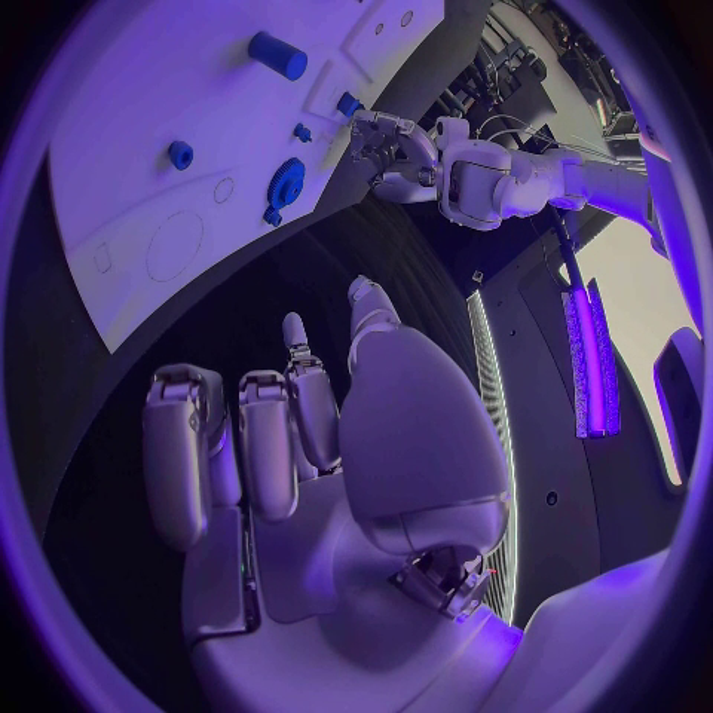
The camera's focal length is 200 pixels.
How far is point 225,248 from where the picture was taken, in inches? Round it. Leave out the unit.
8
